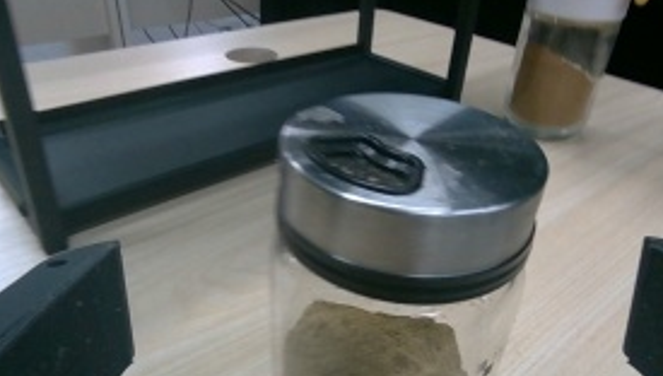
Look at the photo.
| the round brushed-metal lid located at (x=403, y=290) camera depth | 4 inches |
| camera depth of the spot at (x=92, y=131) | 13 inches |
| the spot at (x=601, y=100) distance from viewpoint | 17 inches |
| the spot at (x=47, y=25) depth value | 54 inches |
| camera range to the spot at (x=529, y=39) | 15 inches |
| camera depth of the spot at (x=162, y=261) | 9 inches |
